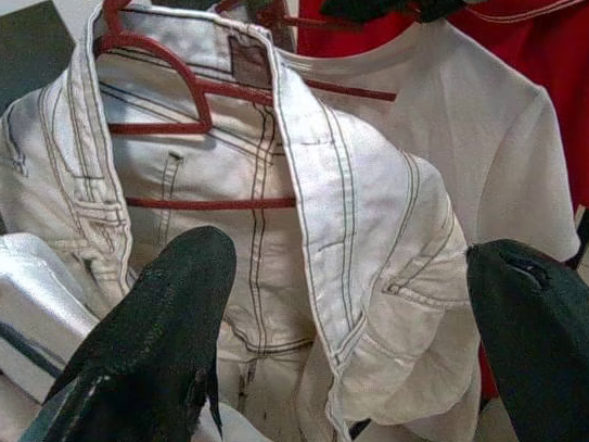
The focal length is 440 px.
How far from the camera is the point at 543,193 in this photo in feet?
1.156

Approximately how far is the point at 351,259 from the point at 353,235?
15 mm

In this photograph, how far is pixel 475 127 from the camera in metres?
0.357

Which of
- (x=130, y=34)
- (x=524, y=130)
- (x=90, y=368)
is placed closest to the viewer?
(x=90, y=368)

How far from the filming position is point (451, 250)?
0.284m

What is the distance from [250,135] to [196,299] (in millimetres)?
192

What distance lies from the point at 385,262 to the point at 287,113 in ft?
0.382

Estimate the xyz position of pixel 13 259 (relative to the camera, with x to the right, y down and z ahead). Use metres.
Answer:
(-0.094, 0.013, 0.149)

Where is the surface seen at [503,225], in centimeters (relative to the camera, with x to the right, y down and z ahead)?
(19.0, 0.4, 38.9)

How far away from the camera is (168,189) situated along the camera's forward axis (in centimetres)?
28.8

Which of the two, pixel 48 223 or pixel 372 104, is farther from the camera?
pixel 372 104

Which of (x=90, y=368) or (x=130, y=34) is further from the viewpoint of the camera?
(x=130, y=34)

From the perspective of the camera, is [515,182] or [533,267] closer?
[533,267]

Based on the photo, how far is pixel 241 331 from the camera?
32.1 centimetres

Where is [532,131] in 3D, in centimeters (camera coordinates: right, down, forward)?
(18.6, -7.0, 33.4)

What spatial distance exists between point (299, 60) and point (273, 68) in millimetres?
184

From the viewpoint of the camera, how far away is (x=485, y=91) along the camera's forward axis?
0.339 metres

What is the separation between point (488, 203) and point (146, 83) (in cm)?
29.9

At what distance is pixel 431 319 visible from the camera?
0.317 metres

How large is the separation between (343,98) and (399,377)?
254 millimetres

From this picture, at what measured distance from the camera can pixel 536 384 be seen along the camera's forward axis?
71 millimetres

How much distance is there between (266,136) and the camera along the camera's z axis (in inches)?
10.02

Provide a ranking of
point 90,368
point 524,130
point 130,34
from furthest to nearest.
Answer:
point 524,130 > point 130,34 > point 90,368
